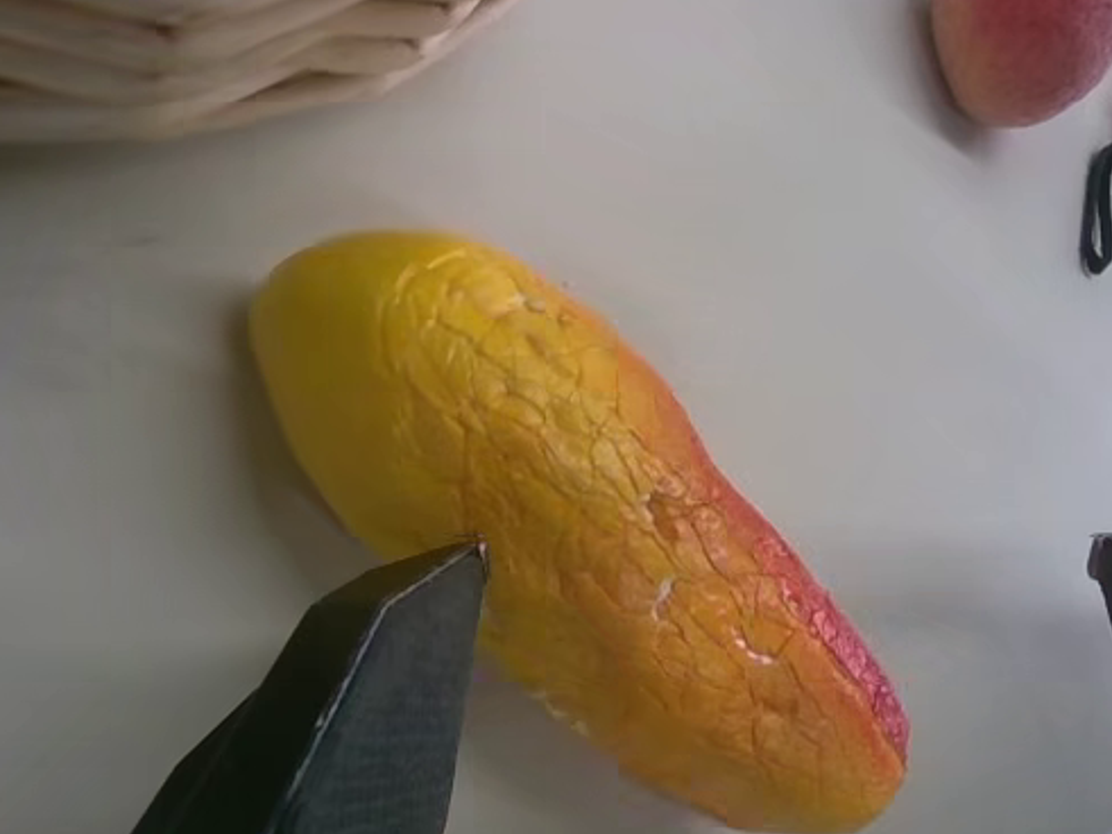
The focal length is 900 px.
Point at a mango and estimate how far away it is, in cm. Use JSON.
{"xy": [589, 526], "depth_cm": 10.8}
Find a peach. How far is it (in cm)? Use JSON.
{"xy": [1036, 28], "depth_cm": 25.4}
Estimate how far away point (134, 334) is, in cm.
11.2
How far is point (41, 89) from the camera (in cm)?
9.7
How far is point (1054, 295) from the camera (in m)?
0.284
